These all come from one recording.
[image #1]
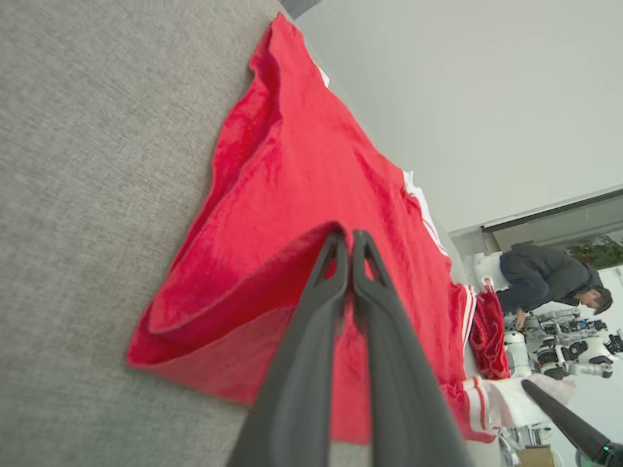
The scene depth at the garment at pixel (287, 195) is 201 mm.
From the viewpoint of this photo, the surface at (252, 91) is 198 mm away.
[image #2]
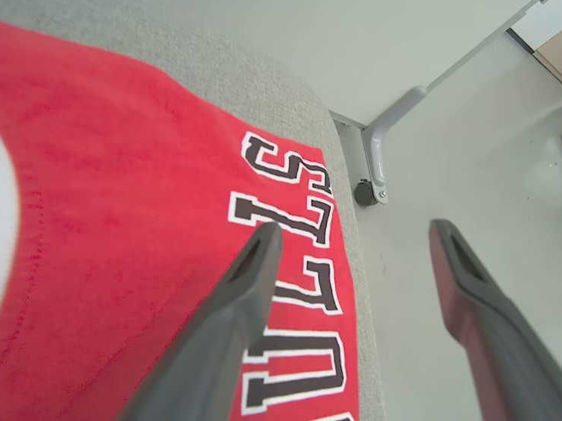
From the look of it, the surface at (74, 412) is 115 mm from the camera.
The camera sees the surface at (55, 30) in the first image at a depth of 120 mm.
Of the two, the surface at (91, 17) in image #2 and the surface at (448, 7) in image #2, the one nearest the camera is the surface at (91, 17) in image #2.
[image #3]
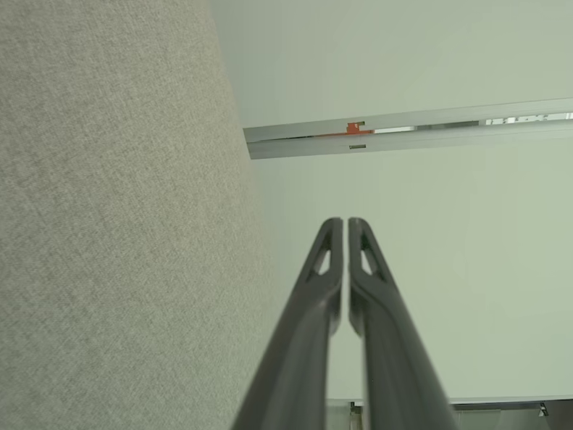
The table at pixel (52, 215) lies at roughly 175 mm from the camera.
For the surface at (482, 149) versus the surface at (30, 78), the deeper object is the surface at (482, 149).
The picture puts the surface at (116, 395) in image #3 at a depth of 205 mm.
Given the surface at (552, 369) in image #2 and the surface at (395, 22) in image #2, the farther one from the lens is the surface at (395, 22) in image #2.
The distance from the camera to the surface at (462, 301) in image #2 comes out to 78 mm.
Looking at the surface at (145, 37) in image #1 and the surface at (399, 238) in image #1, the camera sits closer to the surface at (145, 37) in image #1.
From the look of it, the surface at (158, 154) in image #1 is 140 mm from the camera.
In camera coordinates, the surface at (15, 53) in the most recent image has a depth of 161 mm.
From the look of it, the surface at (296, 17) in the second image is 599 mm from the camera.
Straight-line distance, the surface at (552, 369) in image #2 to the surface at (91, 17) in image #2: 262 mm.
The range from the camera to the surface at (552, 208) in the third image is 624 mm.
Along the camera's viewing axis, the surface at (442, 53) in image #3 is 542 mm out.
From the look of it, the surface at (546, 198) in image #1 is 982 mm from the camera.
